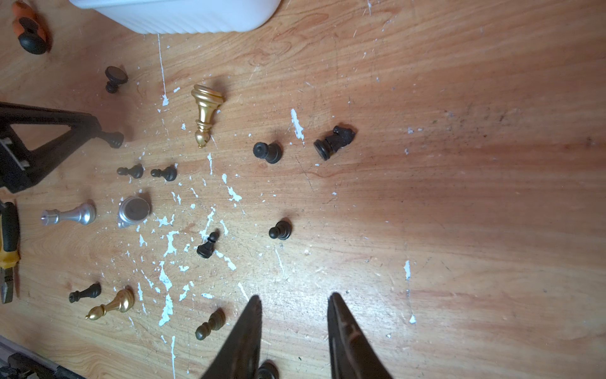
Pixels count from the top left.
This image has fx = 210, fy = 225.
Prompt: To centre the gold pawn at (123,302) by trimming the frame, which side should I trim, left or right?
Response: right

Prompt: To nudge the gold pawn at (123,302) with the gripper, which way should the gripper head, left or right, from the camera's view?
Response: left

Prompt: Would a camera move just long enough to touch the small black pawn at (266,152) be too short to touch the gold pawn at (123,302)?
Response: yes

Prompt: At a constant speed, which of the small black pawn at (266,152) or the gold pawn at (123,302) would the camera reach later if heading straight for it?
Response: the gold pawn

